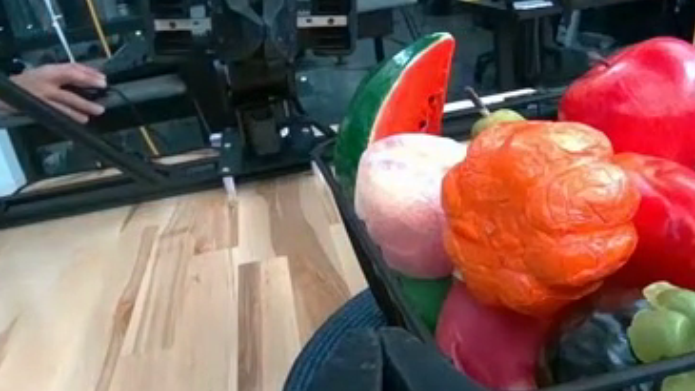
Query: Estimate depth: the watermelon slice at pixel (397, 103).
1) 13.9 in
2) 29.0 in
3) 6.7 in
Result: 1)
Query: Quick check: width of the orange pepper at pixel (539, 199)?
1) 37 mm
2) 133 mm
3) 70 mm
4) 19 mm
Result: 3)
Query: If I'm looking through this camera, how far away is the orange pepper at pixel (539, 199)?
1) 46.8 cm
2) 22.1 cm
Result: 2)
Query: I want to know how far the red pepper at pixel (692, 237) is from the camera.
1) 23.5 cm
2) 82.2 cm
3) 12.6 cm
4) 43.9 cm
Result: 1)
